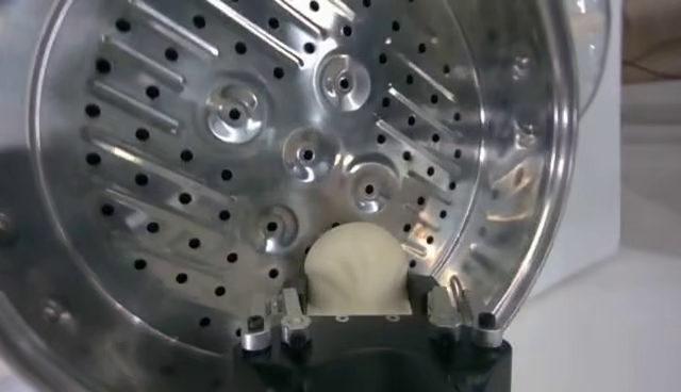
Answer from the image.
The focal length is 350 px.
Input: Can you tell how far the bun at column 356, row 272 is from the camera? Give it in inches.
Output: Approx. 8.7 in
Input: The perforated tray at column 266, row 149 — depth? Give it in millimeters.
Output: Approx. 214 mm
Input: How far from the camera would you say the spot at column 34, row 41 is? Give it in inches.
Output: Approx. 6.3 in
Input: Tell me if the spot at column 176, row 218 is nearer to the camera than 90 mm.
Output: No
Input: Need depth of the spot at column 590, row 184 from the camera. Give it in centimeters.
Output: Approx. 53.5 cm
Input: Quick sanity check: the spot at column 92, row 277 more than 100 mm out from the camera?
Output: Yes
